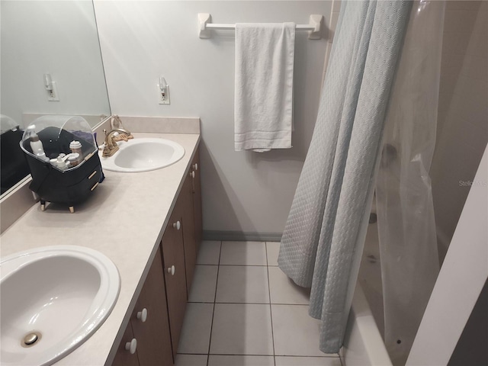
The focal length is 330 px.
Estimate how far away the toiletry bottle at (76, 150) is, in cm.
115.9
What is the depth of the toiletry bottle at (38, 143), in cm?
112.3
